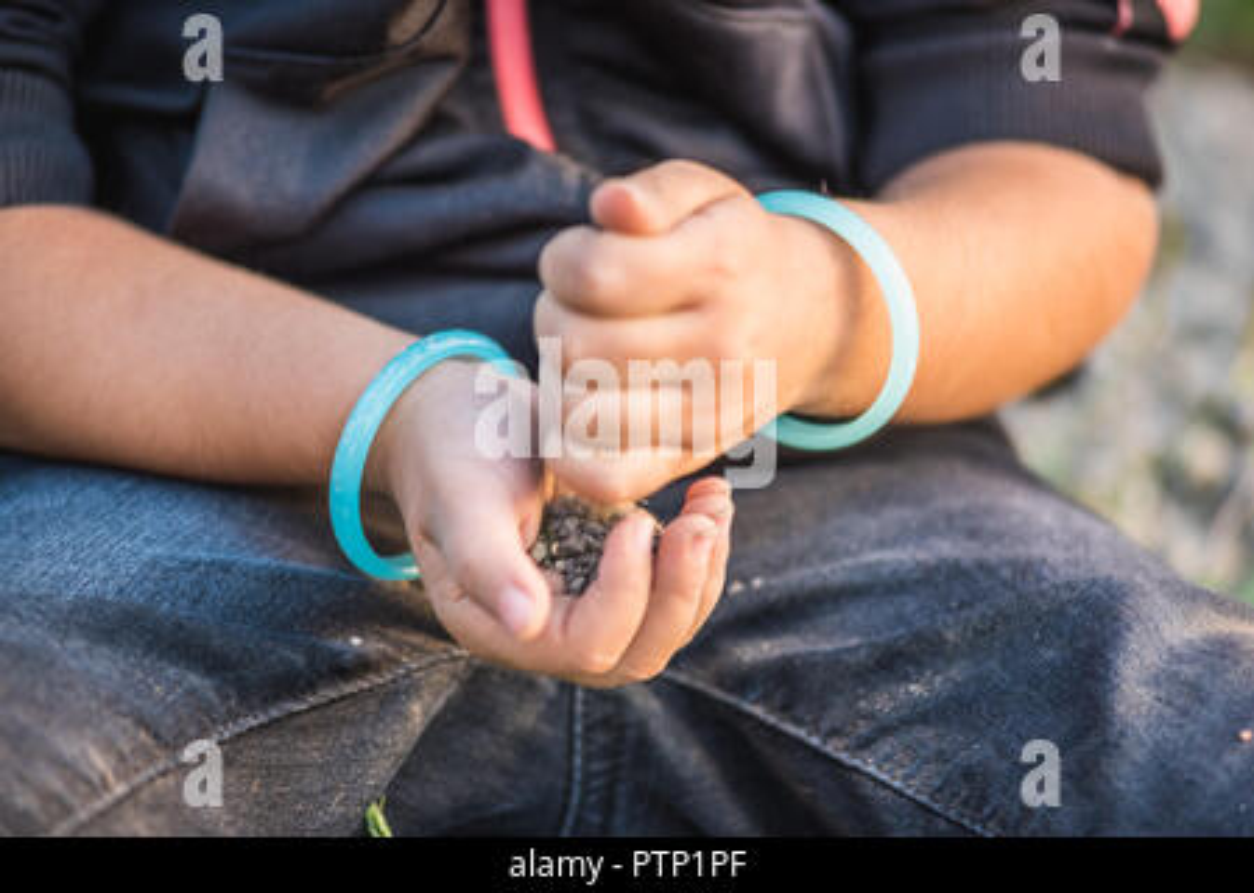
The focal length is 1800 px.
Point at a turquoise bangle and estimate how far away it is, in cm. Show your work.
Location: (895, 313)
Opposite edges: (842, 205), (861, 439)
Size in the image = sqrt((861 - 842)^2 + (439 - 205)^2) = 235 px
Actual size ≈ 5.6 cm
Depth = focal length * actual size / size in the image = 1800 * 5.6 / 235 = 42.9 cm
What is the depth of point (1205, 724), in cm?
40.6
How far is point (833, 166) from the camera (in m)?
0.524
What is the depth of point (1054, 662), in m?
0.427
